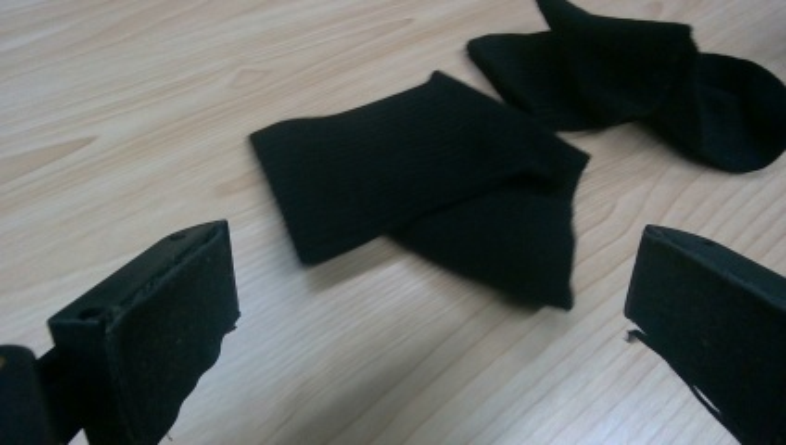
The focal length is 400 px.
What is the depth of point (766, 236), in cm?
18.1
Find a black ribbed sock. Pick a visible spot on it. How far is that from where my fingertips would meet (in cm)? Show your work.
Where the fingertips would meet: at (429, 245), depth: about 11.2 cm
Black ribbed sock: at (414, 164), depth: about 17.4 cm
Forward = object depth - fingertip depth = 17.4 - 11.2 = 6.2 cm
Right of the fingertips: about -0.1 cm
Down from the fingertips: about -3.2 cm
Total distance = sqrt(forward^2 + right^2 + down^2) = sqrt(6.2^2 + (-0.1)^2 + (-3.2)^2) = 7.0 cm
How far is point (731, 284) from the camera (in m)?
0.066
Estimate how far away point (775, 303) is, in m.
0.061
